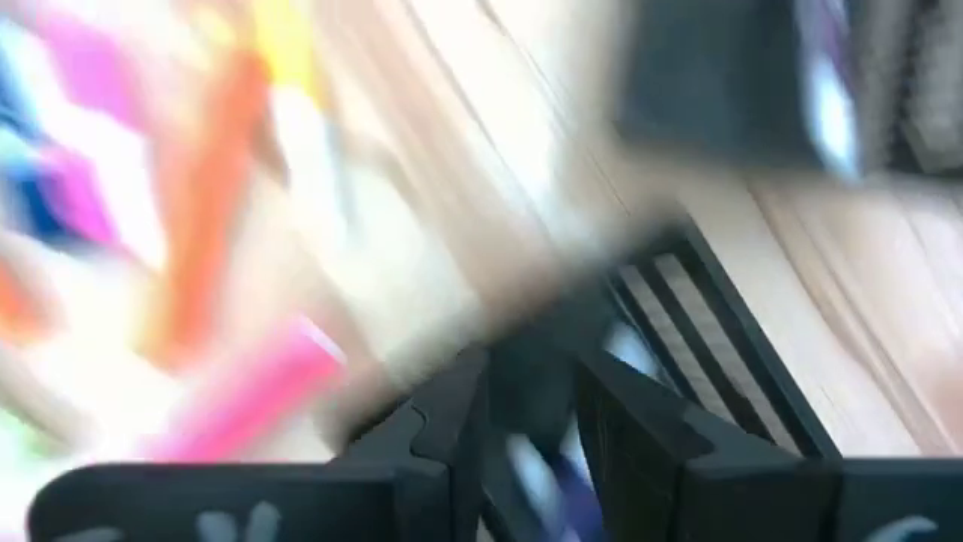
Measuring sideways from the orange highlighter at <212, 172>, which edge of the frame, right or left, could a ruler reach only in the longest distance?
right
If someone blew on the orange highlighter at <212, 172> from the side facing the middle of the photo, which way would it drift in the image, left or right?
left
